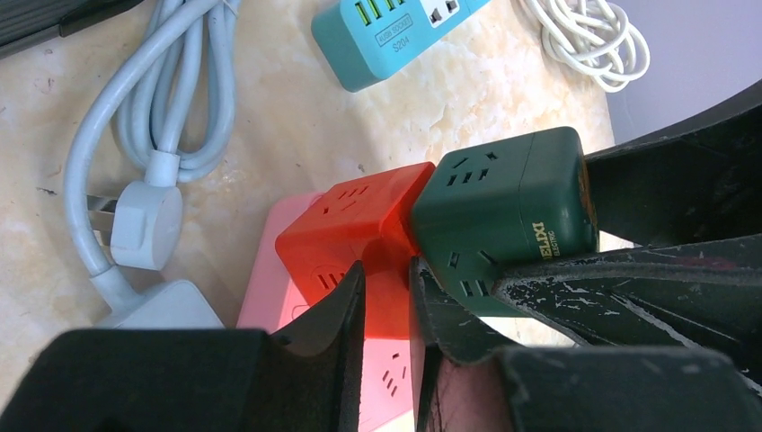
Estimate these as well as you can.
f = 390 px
To avoid the orange-red cube socket, the gripper should sidestep right.
Going from the pink power strip @ (273, 301) to the orange-red cube socket @ (353, 227) in camera left/right, up/down and forward/back terms: 0.04 m right, 0.04 m up and 0.03 m back.
